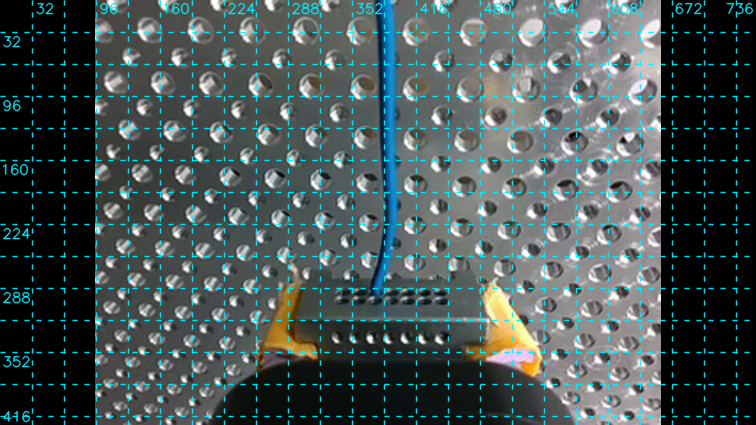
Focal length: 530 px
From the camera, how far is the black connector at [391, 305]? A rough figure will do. The black connector at [391, 305] sits about 12 centimetres away.
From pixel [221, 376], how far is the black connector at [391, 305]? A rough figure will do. They're about 22 centimetres apart.
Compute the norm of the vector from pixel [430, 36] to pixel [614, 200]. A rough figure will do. Around 10 centimetres, point to point.
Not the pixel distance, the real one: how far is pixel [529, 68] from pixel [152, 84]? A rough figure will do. Somewhere around 15 centimetres.
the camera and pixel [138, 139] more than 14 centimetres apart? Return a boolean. true
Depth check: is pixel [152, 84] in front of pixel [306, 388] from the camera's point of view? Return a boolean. false
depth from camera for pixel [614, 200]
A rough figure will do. Somewhere near 21 centimetres.
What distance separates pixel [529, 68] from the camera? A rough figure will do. I'd estimate 19 centimetres.
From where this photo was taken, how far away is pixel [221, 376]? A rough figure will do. 30 centimetres from the camera.
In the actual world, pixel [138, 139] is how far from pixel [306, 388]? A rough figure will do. Straight line: 19 centimetres.
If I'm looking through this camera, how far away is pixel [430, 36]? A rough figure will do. The depth is 19 centimetres.
